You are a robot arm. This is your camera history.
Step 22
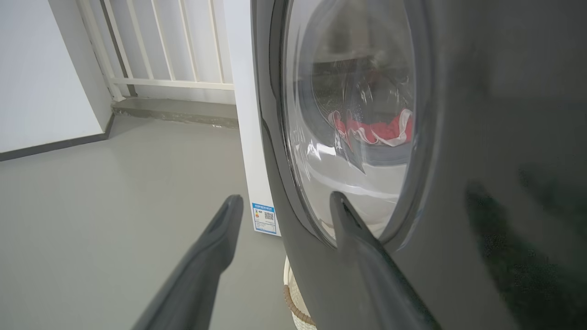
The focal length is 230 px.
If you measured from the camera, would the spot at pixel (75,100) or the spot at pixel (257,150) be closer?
The spot at pixel (257,150)
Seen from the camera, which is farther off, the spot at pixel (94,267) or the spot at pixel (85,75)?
The spot at pixel (85,75)
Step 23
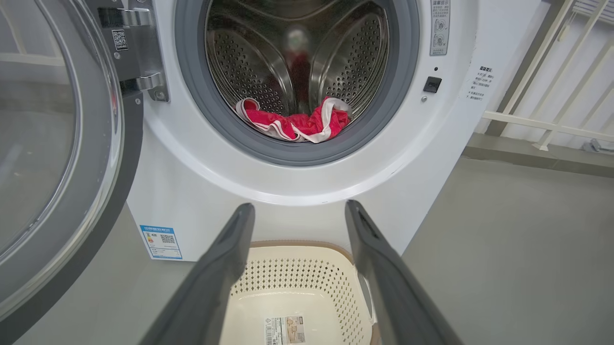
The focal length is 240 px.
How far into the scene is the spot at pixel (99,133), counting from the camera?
19.2 cm
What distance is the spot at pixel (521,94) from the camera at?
108.0 cm
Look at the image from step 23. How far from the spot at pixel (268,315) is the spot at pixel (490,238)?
71.3 cm
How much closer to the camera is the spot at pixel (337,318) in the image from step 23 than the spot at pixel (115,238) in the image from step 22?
18.8 cm
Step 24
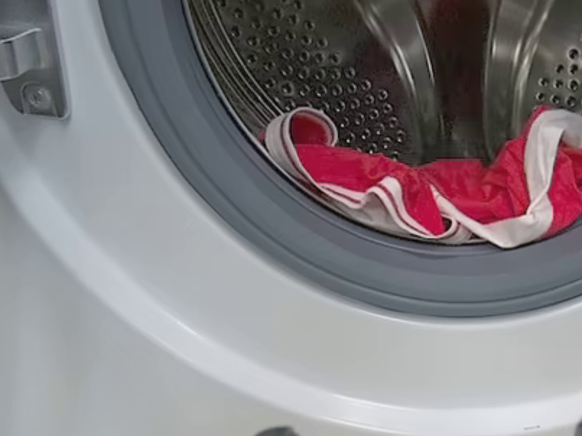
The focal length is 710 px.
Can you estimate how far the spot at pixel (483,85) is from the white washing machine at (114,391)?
38.4 cm
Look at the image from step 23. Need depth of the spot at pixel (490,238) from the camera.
72.2 cm
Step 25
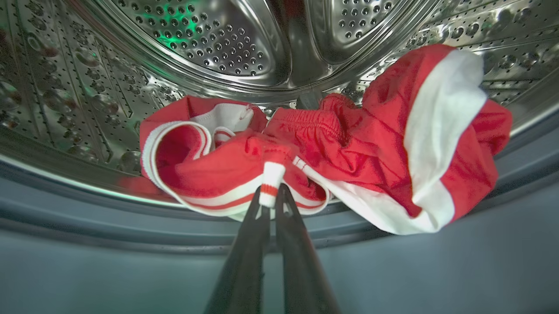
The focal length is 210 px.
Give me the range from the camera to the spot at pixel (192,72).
36.0 cm
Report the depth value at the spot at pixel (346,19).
31.2 cm
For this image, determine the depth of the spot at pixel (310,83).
37.9 cm
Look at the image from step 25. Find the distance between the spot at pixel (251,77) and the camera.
38.0 cm
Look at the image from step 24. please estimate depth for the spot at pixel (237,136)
39.5 cm
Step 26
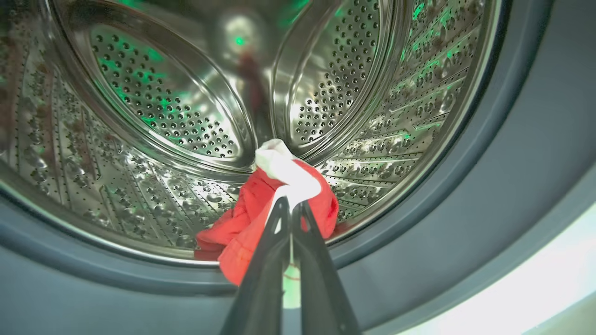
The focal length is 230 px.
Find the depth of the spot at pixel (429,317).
13.2 cm
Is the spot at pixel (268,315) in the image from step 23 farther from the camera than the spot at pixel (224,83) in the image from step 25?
Yes
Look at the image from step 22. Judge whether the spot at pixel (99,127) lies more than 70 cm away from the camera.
Yes
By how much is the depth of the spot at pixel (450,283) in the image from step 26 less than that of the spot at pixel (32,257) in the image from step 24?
25.8 cm
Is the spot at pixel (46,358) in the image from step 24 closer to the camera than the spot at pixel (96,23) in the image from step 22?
Yes
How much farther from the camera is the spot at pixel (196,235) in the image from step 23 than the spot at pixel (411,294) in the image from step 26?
31.8 cm
